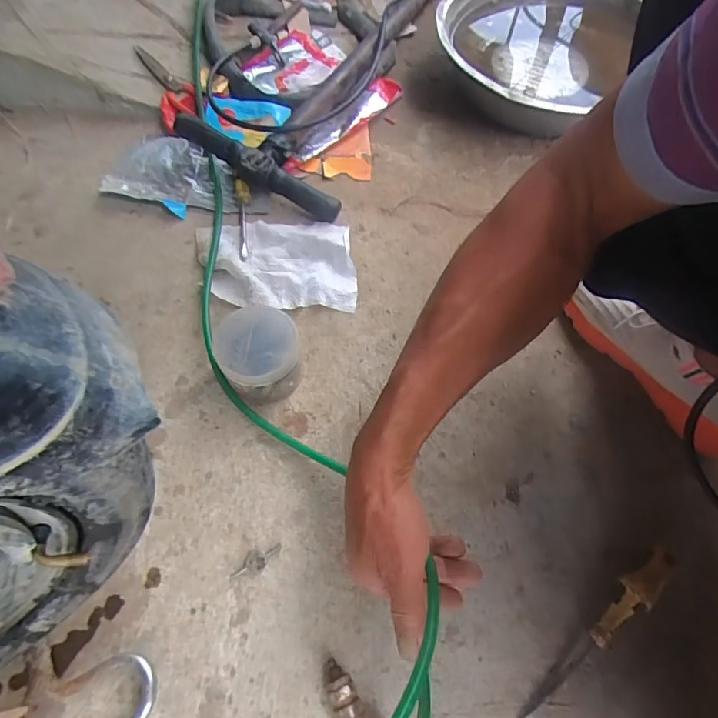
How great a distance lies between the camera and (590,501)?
0.495 metres

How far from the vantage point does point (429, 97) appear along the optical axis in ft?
2.691

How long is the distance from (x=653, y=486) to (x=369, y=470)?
365 millimetres

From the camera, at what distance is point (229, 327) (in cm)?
47.5

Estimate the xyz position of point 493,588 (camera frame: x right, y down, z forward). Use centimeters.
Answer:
(12.4, 21.2, 44.0)

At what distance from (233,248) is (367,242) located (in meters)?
0.171

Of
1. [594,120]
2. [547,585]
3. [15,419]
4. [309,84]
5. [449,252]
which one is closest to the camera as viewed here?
[15,419]

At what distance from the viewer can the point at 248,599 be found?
1.396 feet

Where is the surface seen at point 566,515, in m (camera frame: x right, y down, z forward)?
(0.211, 0.159, 0.483)

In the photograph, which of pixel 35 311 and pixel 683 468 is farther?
pixel 683 468

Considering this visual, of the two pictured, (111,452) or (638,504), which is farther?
(638,504)

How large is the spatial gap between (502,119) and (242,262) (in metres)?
0.503

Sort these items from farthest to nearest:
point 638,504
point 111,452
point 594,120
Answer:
point 638,504
point 594,120
point 111,452

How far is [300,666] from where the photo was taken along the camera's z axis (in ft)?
1.322

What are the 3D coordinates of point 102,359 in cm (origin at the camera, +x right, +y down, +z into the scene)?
(-10.1, 0.0, 19.0)

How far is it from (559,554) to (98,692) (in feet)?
1.383

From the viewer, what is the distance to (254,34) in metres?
0.798

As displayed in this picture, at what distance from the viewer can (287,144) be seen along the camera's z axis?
65.0 cm

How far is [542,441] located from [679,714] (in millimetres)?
257

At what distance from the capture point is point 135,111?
28.62 inches

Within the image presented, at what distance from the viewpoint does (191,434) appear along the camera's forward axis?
0.497 meters

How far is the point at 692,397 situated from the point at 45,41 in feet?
3.260

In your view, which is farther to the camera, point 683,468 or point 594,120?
point 683,468
